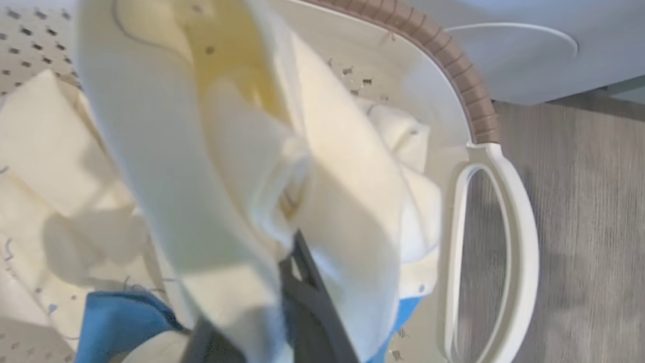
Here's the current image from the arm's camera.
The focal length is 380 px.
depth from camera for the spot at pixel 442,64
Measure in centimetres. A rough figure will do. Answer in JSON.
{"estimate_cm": 17}

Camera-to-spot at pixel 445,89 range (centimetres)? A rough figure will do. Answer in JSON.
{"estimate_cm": 17}

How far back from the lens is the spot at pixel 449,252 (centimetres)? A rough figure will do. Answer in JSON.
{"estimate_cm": 17}

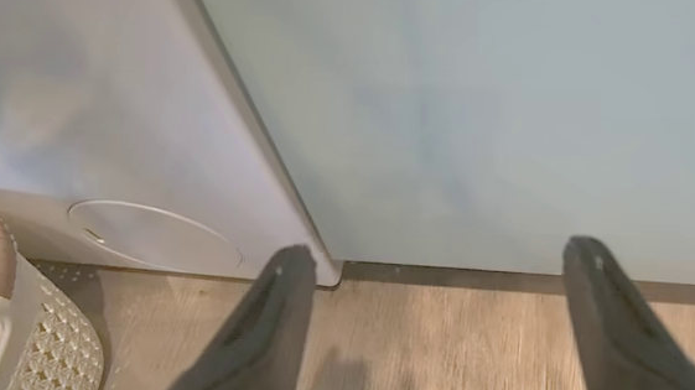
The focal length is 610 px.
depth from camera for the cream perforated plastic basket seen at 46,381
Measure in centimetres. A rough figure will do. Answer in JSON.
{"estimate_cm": 41}

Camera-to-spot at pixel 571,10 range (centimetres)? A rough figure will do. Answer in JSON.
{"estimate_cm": 18}

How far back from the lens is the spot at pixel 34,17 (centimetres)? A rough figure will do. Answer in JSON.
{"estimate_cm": 25}

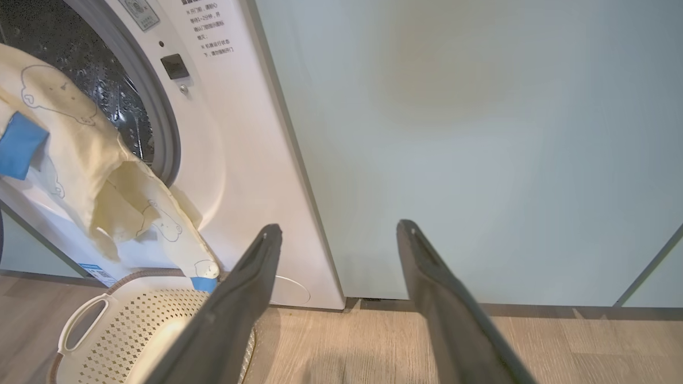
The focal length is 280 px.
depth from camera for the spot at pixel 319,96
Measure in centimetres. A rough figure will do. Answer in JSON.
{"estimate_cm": 26}

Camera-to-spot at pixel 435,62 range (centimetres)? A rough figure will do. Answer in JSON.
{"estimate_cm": 22}

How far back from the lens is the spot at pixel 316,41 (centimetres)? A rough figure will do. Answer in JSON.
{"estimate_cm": 23}

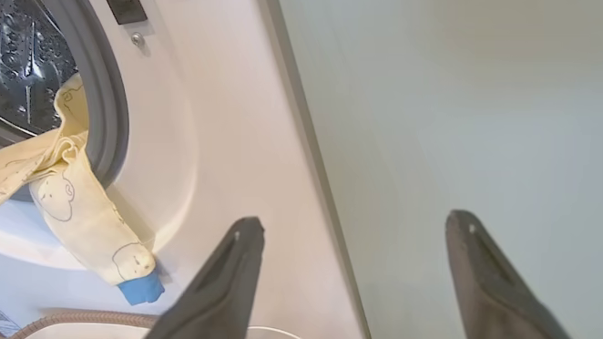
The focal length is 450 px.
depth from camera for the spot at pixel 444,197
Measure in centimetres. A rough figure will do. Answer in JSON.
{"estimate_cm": 30}

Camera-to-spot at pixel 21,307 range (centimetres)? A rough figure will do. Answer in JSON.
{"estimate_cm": 63}

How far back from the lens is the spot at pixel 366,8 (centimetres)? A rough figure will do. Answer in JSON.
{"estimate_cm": 24}

